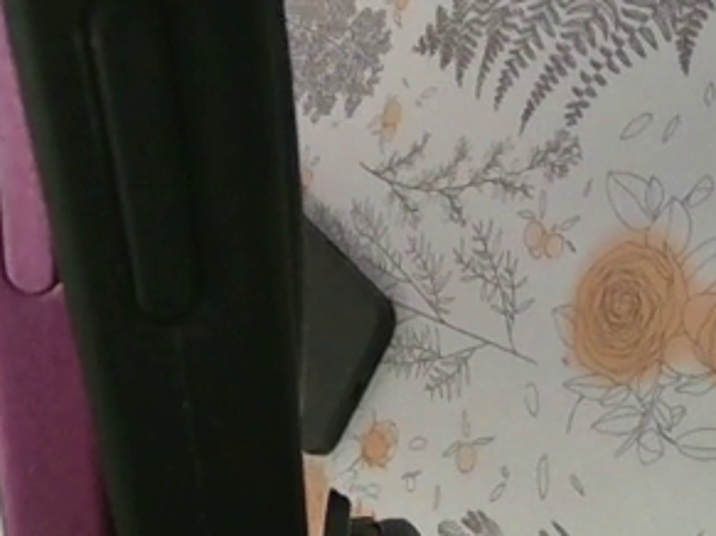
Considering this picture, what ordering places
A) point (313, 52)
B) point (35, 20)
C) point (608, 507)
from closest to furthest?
point (35, 20) < point (608, 507) < point (313, 52)

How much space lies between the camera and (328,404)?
41.8cm

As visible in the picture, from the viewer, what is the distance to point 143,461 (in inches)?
2.37

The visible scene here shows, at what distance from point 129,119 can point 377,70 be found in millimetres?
413

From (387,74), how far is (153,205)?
404 millimetres

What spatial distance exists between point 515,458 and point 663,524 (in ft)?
0.191

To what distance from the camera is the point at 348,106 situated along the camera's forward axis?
0.467 metres

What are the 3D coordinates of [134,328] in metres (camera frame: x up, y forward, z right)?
(-0.003, 0.056, -0.012)

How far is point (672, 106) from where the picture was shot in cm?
32.5

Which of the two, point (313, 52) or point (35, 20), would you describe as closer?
point (35, 20)

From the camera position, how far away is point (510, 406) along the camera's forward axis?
0.351 m

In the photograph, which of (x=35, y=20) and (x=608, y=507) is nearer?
(x=35, y=20)

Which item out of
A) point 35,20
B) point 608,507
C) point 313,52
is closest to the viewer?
point 35,20

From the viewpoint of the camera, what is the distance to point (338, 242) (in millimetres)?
448

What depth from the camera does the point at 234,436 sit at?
0.198 ft

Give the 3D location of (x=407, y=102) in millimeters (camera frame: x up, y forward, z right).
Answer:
(68, 432, 19)

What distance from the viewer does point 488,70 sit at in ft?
1.302

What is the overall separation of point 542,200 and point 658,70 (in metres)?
0.057

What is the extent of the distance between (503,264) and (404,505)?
0.304ft

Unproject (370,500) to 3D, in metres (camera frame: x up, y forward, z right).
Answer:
(-0.085, 0.396, 0.004)

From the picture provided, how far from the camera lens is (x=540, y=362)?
34.5cm
